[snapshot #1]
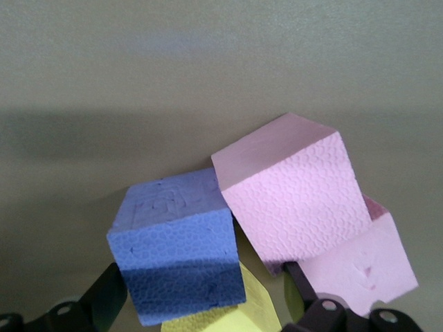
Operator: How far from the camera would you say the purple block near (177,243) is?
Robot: 12.7 cm
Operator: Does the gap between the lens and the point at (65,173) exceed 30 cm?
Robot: no
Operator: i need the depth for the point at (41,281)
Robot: 19.3 cm
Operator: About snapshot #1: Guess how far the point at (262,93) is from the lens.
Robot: 16.8 cm
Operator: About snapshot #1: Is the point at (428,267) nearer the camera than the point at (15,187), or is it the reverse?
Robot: the point at (15,187)
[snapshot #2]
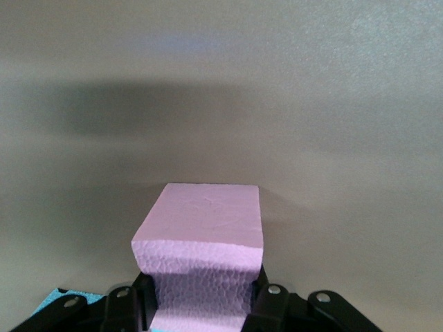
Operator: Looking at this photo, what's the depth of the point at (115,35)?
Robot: 15.1 cm
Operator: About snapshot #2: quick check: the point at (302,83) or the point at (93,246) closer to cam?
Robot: the point at (302,83)
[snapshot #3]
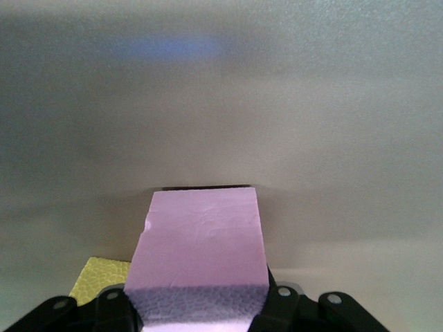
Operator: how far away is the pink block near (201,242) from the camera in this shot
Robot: 12.4 cm
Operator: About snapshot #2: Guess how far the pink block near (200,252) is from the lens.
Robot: 11.6 cm
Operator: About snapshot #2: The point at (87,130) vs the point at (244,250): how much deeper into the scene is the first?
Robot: 6.0 cm
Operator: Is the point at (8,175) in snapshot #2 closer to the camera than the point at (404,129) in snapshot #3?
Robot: no
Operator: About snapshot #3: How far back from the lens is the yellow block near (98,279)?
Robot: 17.4 cm
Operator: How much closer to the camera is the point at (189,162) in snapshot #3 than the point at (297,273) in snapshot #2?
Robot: 3.9 cm
